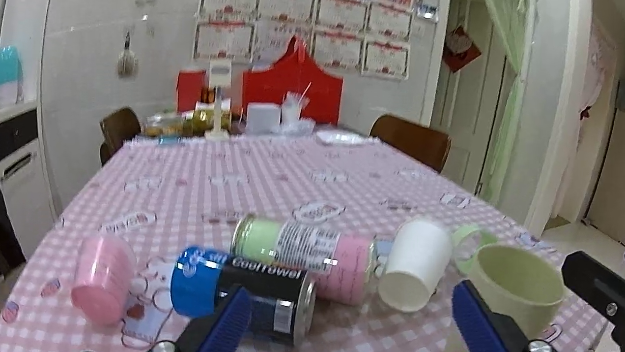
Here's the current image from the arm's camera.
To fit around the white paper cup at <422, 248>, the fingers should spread 5.9 centimetres.
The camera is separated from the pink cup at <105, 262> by 20.4 centimetres.
